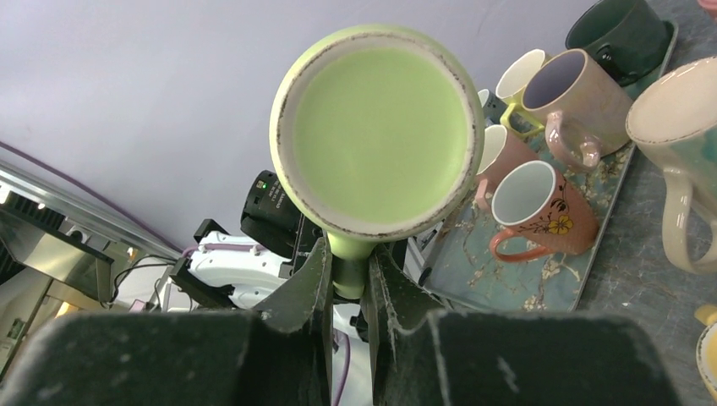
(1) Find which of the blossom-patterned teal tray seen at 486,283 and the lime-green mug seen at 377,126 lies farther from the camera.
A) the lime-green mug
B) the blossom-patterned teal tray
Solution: B
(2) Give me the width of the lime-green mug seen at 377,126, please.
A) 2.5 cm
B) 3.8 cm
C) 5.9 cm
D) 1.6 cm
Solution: C
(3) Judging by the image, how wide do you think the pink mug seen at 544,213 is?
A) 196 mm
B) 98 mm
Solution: B
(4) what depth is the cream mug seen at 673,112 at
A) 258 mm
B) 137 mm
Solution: A
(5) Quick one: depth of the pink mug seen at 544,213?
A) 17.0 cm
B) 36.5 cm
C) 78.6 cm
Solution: B
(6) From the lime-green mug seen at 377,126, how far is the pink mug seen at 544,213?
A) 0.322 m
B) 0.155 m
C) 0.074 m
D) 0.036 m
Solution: A
